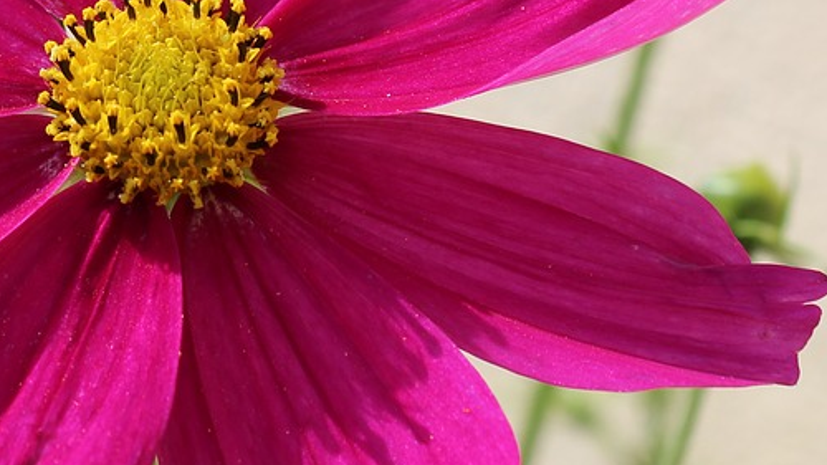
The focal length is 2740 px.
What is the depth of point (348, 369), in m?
0.165
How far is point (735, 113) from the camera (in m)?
0.265
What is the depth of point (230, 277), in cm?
17.1
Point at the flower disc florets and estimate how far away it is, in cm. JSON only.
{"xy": [162, 90], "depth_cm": 17.3}
